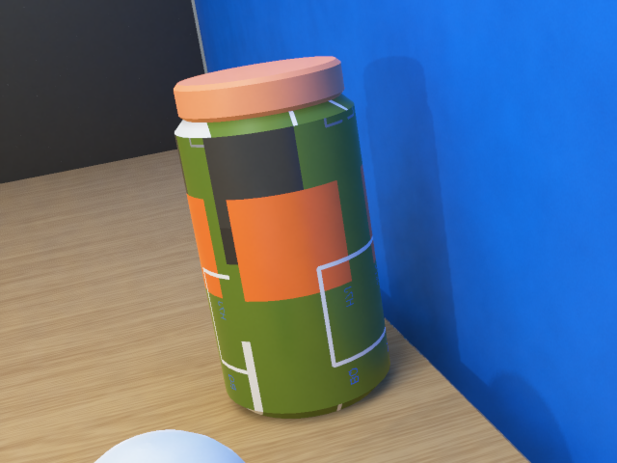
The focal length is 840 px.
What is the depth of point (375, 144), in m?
0.464
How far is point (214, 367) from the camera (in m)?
0.427
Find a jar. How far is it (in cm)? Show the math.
Position in the image: (283, 234)
Endpoints: (198, 254), (370, 226)
Apparent size = √((370 − 198)² + (254 − 226)²) = 174 px
Physical size ≈ 7.5 cm
Distance from the camera = focal length × physical size ÷ apparent size = 840 × 7.5 ÷ 174 = 36.2 cm
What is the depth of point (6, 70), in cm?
103.0
